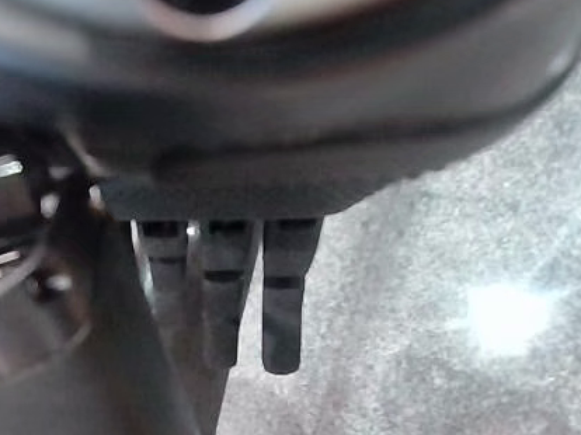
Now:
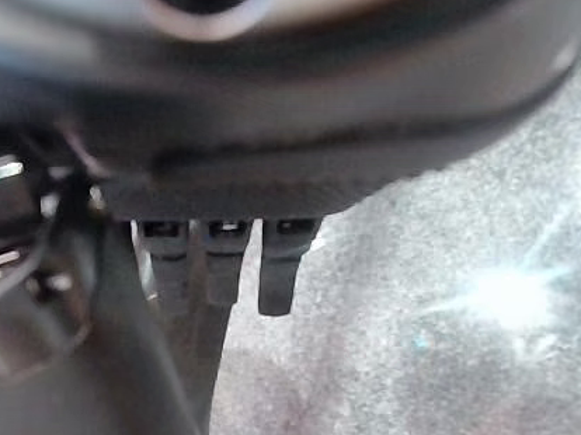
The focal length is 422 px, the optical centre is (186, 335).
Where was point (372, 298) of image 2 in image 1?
[380, 330]
